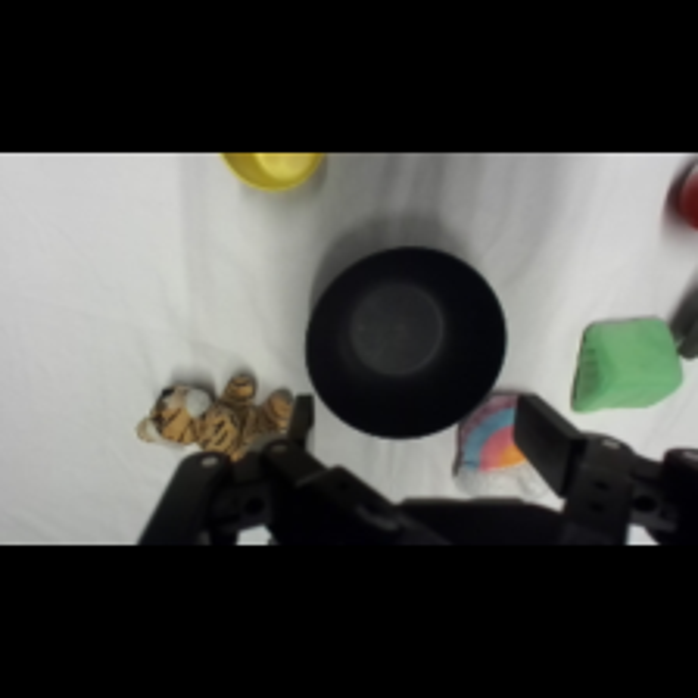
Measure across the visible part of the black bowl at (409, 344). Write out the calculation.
Real size ~ 17.8 cm
Opposite edges: (335, 413), (474, 274)
Size in the image = sqrt((474 - 335)**2 + (413 - 274)**2) = 197 px
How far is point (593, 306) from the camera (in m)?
0.385
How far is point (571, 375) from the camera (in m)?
0.410
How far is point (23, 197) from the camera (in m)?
0.346
